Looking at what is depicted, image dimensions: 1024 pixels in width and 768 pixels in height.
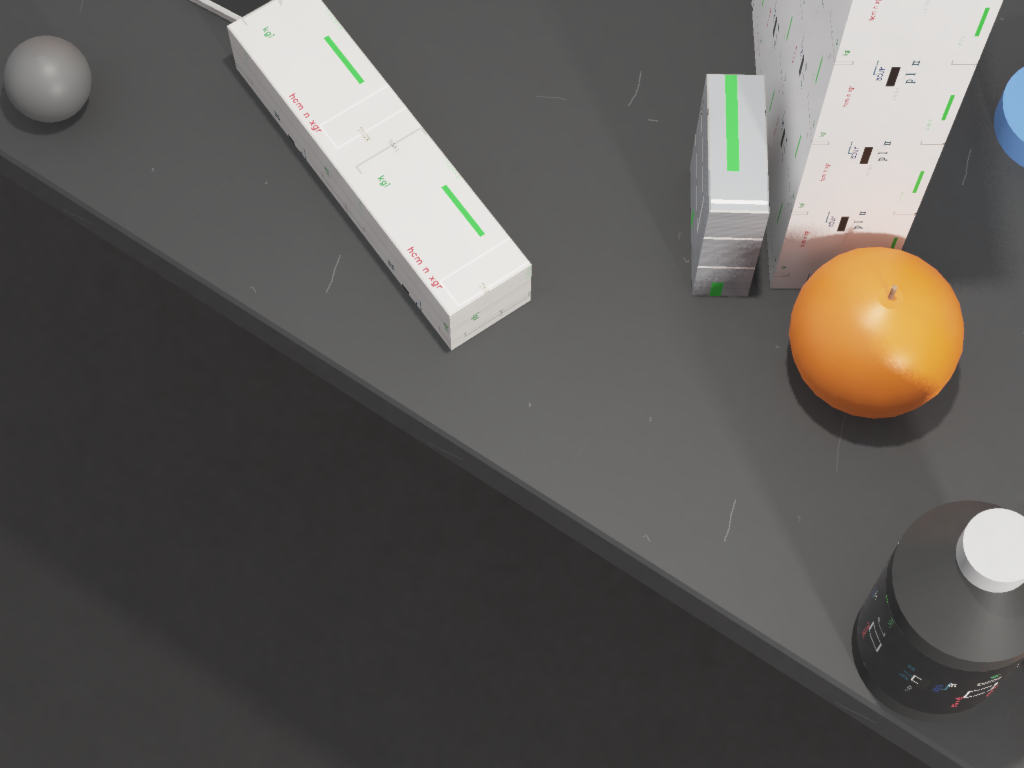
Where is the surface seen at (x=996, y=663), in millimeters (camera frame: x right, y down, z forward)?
(194, 112, 781)

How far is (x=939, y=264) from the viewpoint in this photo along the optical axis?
96.0cm

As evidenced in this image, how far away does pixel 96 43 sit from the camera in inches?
39.70

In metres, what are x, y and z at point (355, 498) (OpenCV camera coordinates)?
(-0.127, 0.093, 1.585)

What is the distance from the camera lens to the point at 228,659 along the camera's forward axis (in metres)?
1.531

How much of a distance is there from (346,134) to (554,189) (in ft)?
0.358

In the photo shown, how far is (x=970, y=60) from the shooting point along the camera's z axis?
0.769 m

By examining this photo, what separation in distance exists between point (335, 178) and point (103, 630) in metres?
0.702

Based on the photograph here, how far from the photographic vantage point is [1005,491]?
0.913 metres

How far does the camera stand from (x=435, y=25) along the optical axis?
3.327 feet

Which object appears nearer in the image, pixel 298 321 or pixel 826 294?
pixel 826 294

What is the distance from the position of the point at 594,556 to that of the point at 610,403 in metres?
0.651

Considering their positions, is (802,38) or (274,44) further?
(274,44)

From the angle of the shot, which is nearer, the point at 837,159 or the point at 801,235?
the point at 837,159

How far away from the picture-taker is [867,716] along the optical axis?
2.902ft

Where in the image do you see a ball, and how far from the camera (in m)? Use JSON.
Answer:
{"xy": [47, 78], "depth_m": 0.954}

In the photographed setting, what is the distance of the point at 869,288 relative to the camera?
34.40 inches
